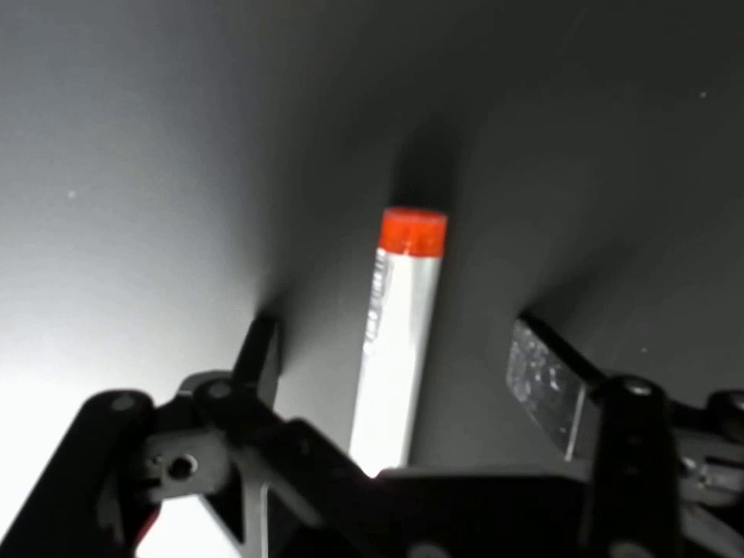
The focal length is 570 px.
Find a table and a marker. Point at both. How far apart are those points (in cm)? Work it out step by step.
Table: at (26, 155), depth ≈ 14.5 cm
Marker: at (397, 340), depth ≈ 15.0 cm
Gap across the image ≈ 10.7 cm
Depth gap = 15.0 − 14.5 = 0.5 cm
Distance = √(gap across the image² + depth gap²) = √(10.7² + 0.5²) = 10.7 cm
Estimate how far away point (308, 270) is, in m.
0.157
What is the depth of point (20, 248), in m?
0.153
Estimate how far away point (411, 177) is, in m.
0.149
